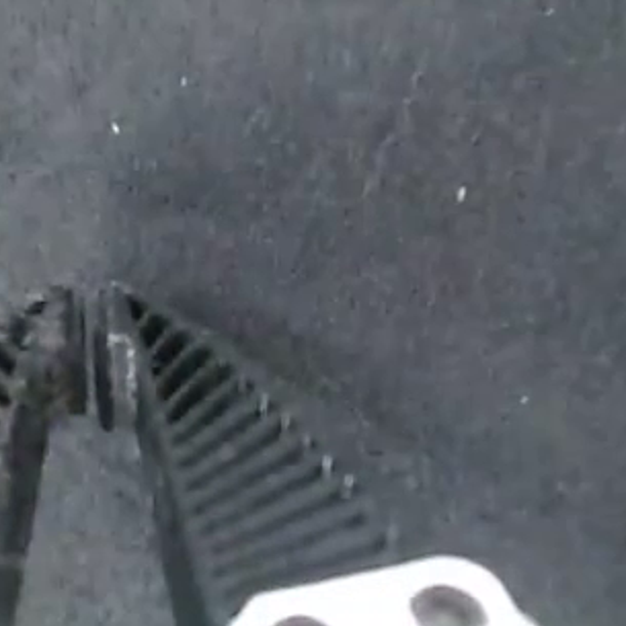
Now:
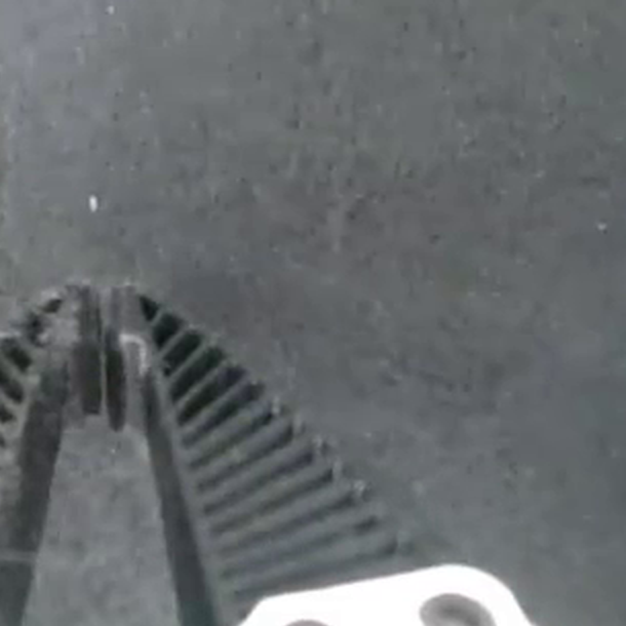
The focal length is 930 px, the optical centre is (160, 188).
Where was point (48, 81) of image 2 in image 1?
[460, 60]
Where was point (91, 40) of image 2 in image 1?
[519, 34]
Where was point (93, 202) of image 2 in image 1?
[457, 194]
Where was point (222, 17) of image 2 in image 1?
out of view
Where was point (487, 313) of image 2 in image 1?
out of view
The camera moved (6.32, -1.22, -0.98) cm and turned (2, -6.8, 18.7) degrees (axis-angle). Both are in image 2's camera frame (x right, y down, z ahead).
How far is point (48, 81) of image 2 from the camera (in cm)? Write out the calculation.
Same point in image 1: (460, 60)
Lens distortion: small
Corrected for the turn = (460, 60) rotated by (-2, 6.8, -18.7) degrees = (528, -23)
Shift in x = 528 − 48 = 480 px
Pixels from centre = 528 − 160 = 368 px
Depth = (focal length × move right − pixels from centre × move ahead) ÷ shift = (930 × 6.32 − 368 × (-0.98)) ÷ 480 = (5877.6 − (-360.64)) ÷ 480 = 6238.24 ÷ 480 = 13.0 cm
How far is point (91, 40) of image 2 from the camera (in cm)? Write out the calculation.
Same point in image 1: (519, 34)
Lens distortion: small
Corrected for the turn = (519, 34) rotated by (-2, 6.8, -18.7) degrees = (579, -70)
Shift in x = 579 − 91 = 488 px
Pixels from centre = 579 − 160 = 419 px
Depth = (focal length × move right − pixels from centre × move ahead) ÷ shift = (930 × 6.32 − 419 × (-0.98)) ÷ 488 = (5877.6 − (-410.62)) ÷ 488 = 6288.22 ÷ 488 = 12.9 cm
